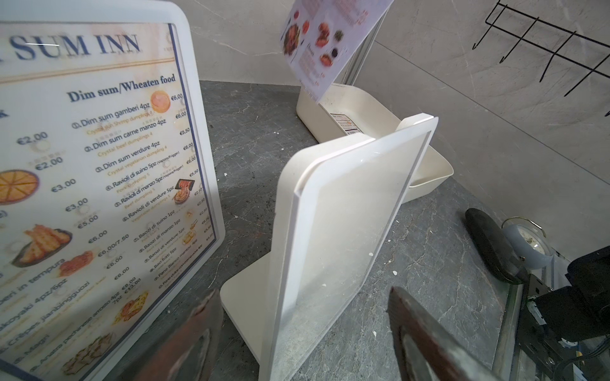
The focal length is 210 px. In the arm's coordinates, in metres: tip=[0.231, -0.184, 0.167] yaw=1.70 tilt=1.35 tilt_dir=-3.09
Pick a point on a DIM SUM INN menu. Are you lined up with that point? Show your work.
DIM SUM INN menu: at (106, 228)
Going straight down, the gripper lands at: (284, 329)
Offset right in the image ≈ -0.116 m
Offset up in the image ≈ 0.045 m
Image right, in the arm's axes = (cos(yaw), sin(yaw)) = (cos(1.70), sin(1.70)) = (-0.129, 0.992)
Image up, in the arm's axes = (-sin(yaw), cos(yaw)) = (-0.992, -0.129)
Move = offset right × image right + offset up × image up = -0.116 × (-0.129, 0.992) + 0.045 × (-0.992, -0.129) = (-0.030, -0.121) m
Goal = tip + move = (0.231, -0.184) + (-0.030, -0.121) = (0.201, -0.305) m
Distance to move = √((-0.030)² + (-0.121)²) = 0.125 m
Lined up (within 0.02 m)? 0.125 ≥ 0.02, so no
